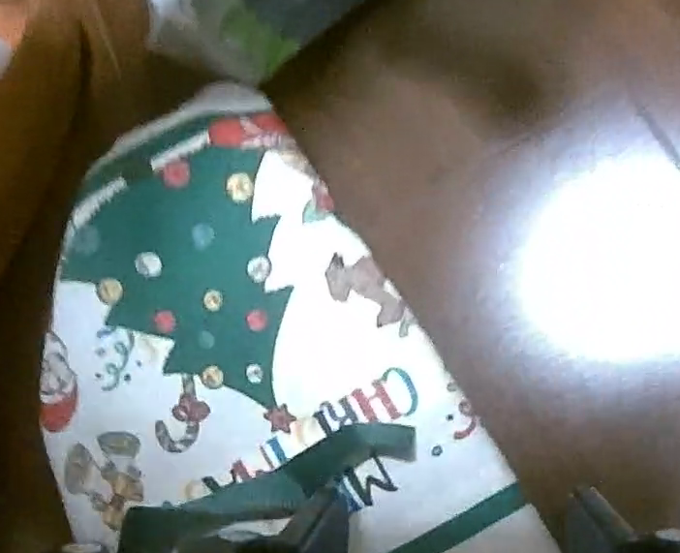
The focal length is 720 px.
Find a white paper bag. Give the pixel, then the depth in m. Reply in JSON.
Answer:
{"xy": [239, 336], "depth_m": 0.197}

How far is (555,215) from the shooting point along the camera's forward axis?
208mm

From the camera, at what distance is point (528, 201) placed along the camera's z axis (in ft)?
0.693

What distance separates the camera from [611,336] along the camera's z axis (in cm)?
19.7

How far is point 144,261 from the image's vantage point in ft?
0.668

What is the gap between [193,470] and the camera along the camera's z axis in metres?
0.192

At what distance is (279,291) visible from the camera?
0.652 feet

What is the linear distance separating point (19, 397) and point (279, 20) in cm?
16.9

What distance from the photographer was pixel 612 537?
0.314ft

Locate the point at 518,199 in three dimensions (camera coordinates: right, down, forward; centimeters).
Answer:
(5.3, -2.4, 21.2)

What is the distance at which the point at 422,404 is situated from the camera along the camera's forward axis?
0.189 metres

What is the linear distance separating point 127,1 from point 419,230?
0.526ft

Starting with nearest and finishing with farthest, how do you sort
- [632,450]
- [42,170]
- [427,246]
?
[632,450] < [427,246] < [42,170]

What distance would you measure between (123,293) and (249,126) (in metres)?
0.061

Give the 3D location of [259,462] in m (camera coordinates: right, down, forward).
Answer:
(-0.023, 0.049, 0.190)

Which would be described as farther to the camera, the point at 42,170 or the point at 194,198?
the point at 42,170

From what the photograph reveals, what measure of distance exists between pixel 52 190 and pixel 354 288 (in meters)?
0.140
